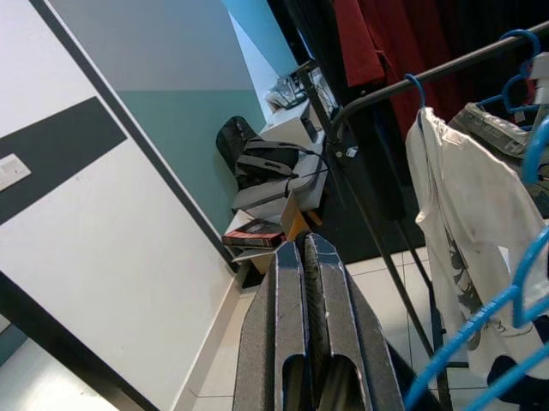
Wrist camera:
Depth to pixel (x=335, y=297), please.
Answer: About 76 mm.
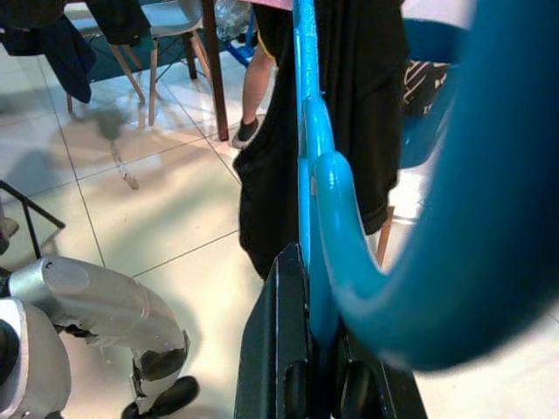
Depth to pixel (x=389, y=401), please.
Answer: About 58 mm.
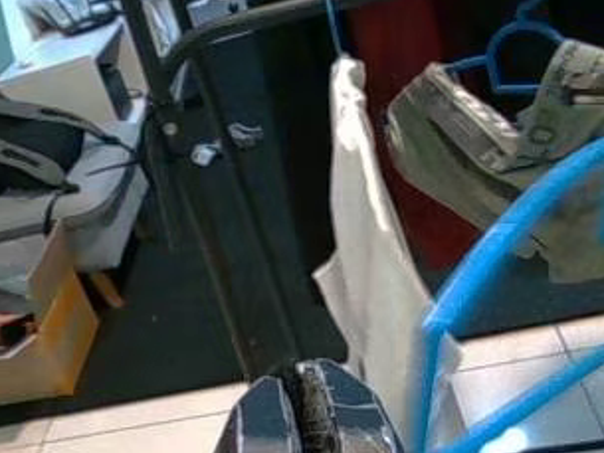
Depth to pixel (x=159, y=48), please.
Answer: About 785 mm.
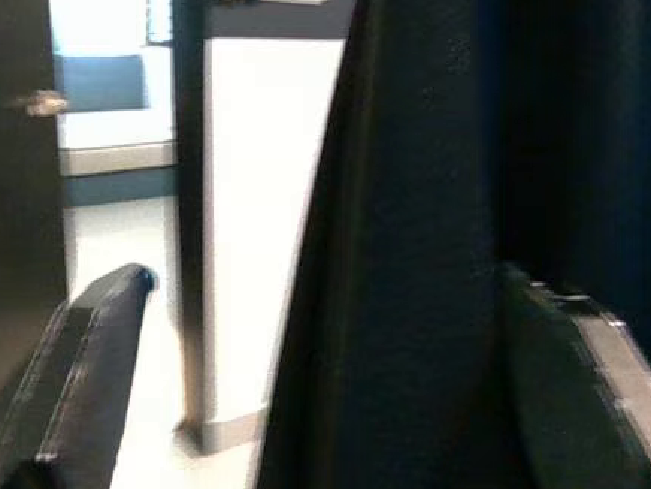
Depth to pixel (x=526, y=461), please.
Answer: About 97 mm.
